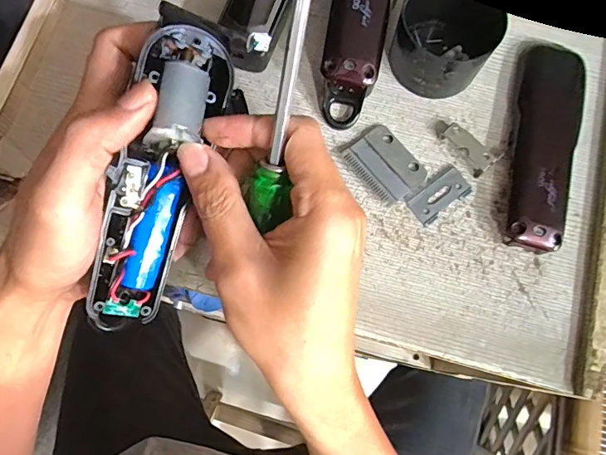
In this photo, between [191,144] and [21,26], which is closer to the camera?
[191,144]

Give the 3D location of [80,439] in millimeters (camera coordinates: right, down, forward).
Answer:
(-282, 269, 586)

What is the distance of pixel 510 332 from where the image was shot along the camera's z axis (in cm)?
27.1

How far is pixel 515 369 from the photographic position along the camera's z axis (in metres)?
0.265

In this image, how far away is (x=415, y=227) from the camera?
28.6cm

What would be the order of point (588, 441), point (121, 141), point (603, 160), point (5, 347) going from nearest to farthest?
point (121, 141), point (5, 347), point (603, 160), point (588, 441)

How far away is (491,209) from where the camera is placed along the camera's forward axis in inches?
11.38

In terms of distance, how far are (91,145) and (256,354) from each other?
0.383 ft

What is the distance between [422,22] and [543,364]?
0.231 metres

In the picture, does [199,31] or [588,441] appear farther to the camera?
[588,441]

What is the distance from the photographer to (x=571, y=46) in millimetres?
313

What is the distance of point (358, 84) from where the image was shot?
0.922 ft

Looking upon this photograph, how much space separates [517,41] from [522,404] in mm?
757

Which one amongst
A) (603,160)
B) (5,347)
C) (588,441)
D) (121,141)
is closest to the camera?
(121,141)

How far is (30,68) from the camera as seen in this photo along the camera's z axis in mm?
301

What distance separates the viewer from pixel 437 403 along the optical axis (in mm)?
590

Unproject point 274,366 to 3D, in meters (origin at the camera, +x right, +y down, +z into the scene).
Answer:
(-0.013, 0.064, 0.213)

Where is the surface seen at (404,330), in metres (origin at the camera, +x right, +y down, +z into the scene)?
(0.060, 0.060, 0.272)

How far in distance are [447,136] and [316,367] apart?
16.9cm

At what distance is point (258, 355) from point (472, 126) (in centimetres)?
20.2

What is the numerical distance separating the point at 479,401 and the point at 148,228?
58.9cm

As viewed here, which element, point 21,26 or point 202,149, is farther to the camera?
point 21,26

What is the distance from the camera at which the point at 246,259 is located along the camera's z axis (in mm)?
211
